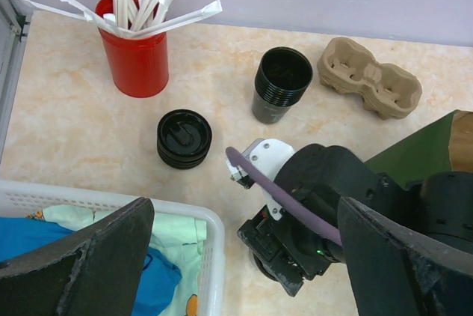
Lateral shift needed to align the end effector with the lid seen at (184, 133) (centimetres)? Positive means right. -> -10.2
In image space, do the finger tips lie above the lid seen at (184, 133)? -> no
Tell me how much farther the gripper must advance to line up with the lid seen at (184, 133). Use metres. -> 0.313
